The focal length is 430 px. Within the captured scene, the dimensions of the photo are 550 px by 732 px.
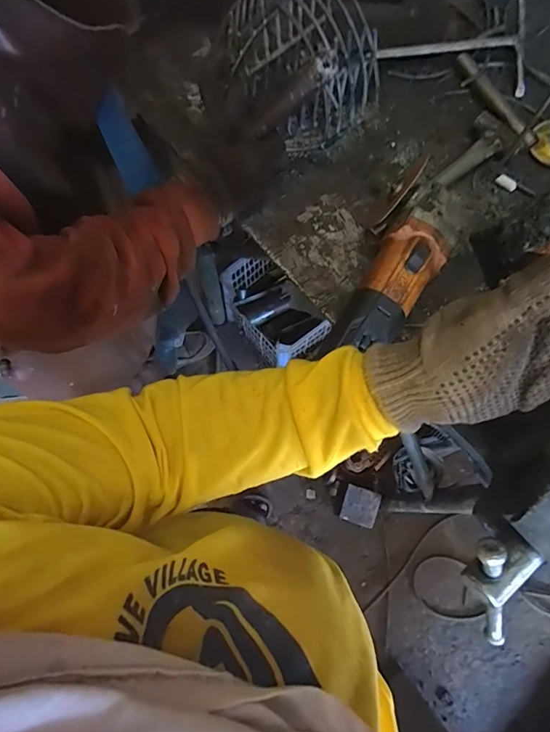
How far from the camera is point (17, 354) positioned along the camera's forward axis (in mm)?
476

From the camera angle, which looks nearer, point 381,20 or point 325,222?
point 325,222

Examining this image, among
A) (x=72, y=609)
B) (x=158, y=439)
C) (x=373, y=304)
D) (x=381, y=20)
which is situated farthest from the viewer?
(x=381, y=20)

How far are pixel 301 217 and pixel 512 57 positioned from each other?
38.3 centimetres

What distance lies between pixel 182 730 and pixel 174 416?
0.624ft

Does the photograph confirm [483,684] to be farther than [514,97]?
Yes

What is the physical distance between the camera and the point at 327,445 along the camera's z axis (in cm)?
30.2

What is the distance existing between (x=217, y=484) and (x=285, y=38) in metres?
0.557

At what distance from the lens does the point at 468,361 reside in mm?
237

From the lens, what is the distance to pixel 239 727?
0.604 ft

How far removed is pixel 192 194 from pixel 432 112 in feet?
1.260

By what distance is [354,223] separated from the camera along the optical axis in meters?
0.558

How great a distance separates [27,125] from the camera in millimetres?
406

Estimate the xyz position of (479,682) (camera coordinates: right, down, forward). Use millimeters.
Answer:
(566, 881, 1159)

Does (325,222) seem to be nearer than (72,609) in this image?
No

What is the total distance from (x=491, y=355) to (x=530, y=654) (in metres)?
1.375

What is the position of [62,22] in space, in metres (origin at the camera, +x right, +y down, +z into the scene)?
(-0.140, -0.227, 0.292)

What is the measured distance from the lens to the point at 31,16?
0.938 ft

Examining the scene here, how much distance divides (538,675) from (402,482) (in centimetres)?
62.6

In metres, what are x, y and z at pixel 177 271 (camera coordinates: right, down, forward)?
(-0.111, -0.107, 0.494)

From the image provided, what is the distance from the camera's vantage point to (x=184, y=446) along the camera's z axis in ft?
1.025

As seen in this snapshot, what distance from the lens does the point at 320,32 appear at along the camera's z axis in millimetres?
580

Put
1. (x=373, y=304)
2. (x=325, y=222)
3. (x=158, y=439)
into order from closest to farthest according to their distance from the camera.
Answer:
(x=158, y=439), (x=373, y=304), (x=325, y=222)
